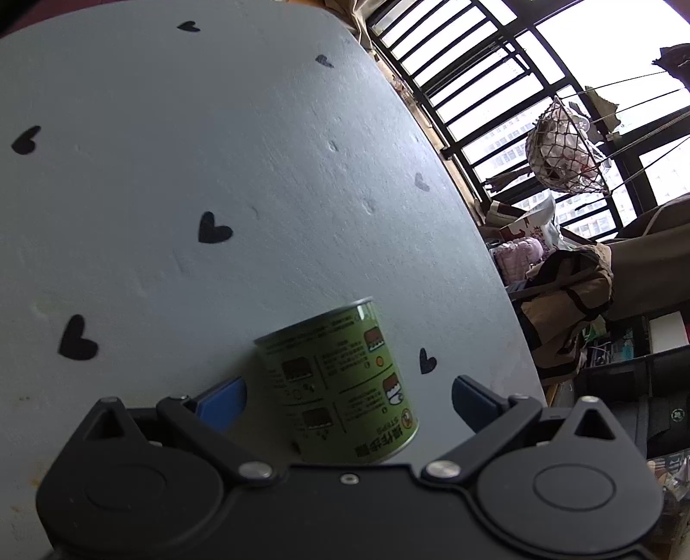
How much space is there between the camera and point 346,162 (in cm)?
29.4

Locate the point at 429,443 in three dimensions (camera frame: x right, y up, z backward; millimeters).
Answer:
(71, -132, -269)

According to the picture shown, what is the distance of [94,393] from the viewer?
132 millimetres

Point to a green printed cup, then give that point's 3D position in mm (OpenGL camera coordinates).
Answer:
(341, 384), at (-5, -41, -153)

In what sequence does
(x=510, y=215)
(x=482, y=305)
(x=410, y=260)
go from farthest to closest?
(x=510, y=215) → (x=482, y=305) → (x=410, y=260)

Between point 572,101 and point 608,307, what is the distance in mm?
1185

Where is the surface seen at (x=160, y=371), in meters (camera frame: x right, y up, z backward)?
(-0.112, -0.042, -0.160)

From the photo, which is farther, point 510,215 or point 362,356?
point 510,215

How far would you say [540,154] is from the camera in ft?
2.82

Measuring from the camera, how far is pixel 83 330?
0.445ft

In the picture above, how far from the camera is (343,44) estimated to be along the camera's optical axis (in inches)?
14.38

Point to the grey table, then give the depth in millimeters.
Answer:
(173, 172), 190 millimeters

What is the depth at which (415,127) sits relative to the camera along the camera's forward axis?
396 millimetres

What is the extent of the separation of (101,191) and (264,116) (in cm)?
15.8

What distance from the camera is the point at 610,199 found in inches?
46.72

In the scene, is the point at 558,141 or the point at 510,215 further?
the point at 510,215

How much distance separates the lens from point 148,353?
0.16 metres

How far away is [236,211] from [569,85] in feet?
5.82

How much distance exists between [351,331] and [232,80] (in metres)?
0.26
